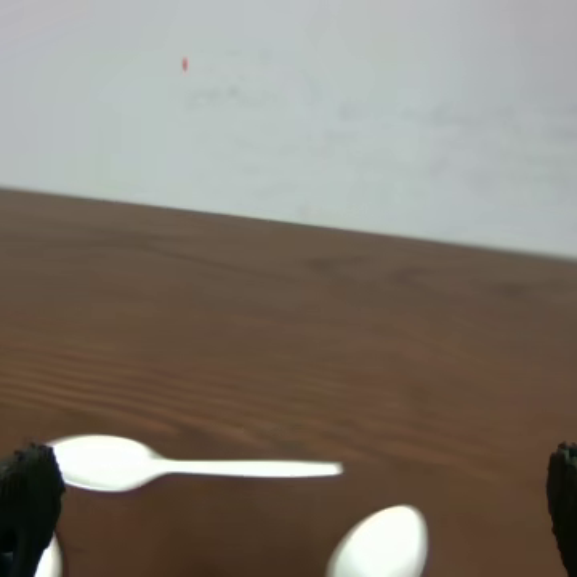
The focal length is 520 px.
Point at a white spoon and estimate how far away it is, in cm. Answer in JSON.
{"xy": [382, 550], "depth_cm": 25.7}
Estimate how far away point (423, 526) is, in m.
0.282
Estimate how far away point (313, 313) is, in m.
0.457
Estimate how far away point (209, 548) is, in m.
0.261
